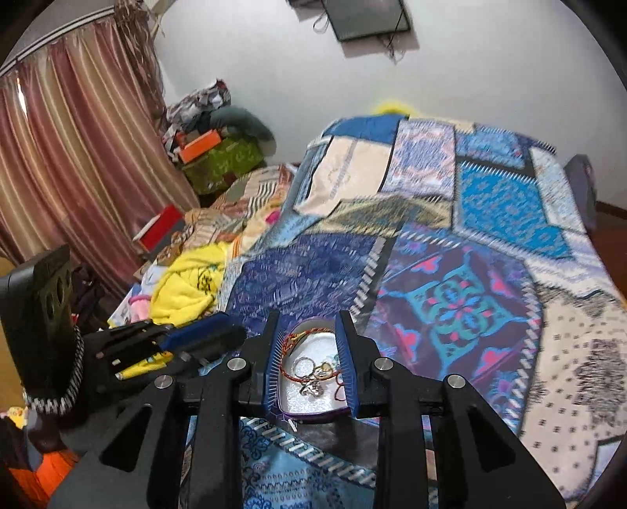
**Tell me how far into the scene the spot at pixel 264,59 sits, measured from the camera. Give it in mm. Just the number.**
1135

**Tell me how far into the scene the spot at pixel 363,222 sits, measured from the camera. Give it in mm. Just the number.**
358

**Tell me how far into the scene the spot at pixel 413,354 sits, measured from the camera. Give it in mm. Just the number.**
204

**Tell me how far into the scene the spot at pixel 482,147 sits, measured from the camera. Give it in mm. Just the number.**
441

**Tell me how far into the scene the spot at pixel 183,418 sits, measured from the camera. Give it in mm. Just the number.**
62

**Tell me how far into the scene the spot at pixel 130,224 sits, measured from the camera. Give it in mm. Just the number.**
1419

